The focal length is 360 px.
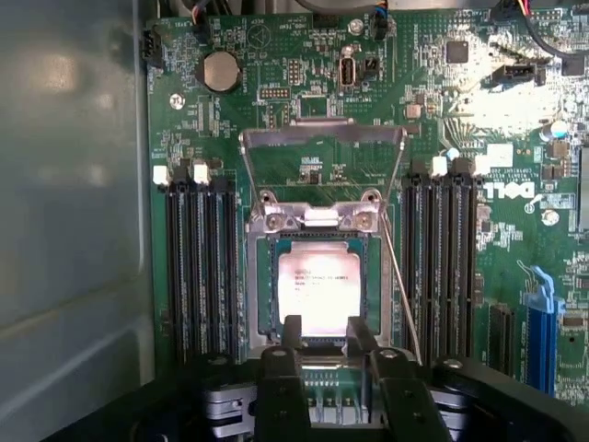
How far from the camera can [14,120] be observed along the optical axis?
109 mm

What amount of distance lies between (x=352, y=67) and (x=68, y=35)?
0.394 ft

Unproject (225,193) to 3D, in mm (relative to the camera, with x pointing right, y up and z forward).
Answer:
(-35, 16, 186)

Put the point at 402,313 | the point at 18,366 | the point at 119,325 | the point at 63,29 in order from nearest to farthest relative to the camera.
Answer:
the point at 18,366 < the point at 63,29 < the point at 119,325 < the point at 402,313

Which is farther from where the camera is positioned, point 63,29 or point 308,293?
point 308,293

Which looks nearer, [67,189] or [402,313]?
[67,189]

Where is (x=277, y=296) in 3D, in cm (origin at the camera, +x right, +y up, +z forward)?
(-0.9, -3.7, 18.8)

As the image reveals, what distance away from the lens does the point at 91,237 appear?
14.8 centimetres

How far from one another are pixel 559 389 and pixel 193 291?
7.99 inches

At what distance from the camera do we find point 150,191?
19.4cm

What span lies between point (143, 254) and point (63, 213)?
6.3 centimetres

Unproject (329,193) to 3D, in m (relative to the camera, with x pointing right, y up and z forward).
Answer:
(0.018, 0.016, 0.191)

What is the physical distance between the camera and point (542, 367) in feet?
0.597

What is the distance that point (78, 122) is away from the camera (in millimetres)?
140

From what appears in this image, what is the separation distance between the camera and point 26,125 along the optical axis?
4.46 inches

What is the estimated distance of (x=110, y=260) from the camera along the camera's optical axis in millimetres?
162

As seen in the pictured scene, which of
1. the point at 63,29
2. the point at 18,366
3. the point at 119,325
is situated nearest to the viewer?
the point at 18,366

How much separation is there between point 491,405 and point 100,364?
0.490 feet

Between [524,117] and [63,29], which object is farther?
[524,117]

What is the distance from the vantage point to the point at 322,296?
186mm

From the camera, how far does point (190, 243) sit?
0.629 ft

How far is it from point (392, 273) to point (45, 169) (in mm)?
158

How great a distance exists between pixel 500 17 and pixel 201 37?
150 millimetres
